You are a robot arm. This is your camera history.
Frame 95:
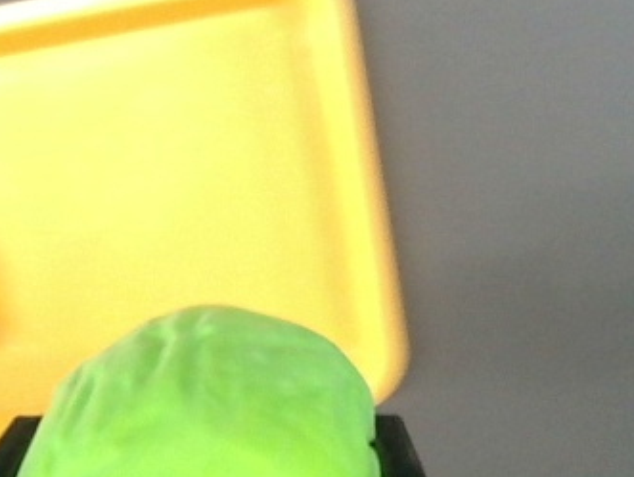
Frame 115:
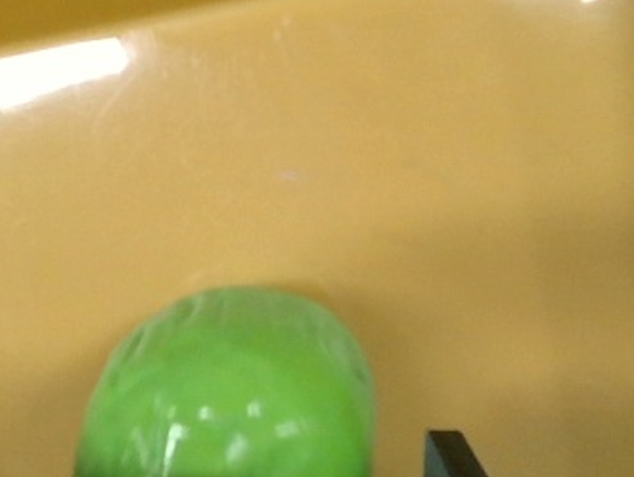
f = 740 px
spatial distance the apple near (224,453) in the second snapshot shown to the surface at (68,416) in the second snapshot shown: 8.4cm
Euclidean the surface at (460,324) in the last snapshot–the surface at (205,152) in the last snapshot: 8.6cm
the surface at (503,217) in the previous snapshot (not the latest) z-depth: 44.9cm
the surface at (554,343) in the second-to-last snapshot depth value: 46.7cm
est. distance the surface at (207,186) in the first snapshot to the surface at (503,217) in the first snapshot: 17.4cm
